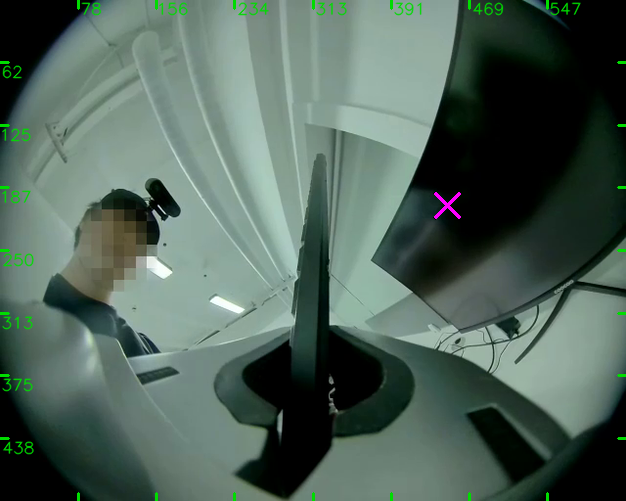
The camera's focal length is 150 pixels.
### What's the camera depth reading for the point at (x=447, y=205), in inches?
8.4 in

